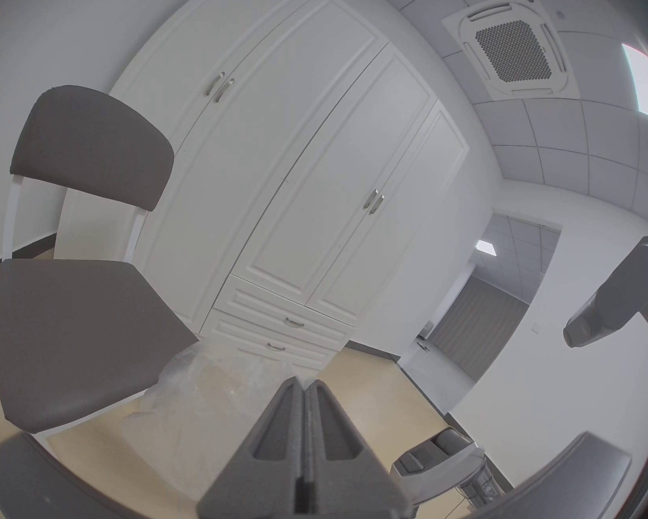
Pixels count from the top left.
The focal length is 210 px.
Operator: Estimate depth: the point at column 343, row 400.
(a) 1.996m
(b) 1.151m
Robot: b
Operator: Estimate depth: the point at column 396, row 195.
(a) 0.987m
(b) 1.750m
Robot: a
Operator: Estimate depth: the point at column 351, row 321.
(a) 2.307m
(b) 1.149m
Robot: b
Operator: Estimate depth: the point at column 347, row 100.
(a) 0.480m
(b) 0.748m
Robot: b
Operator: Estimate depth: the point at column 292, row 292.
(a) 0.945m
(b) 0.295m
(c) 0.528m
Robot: a
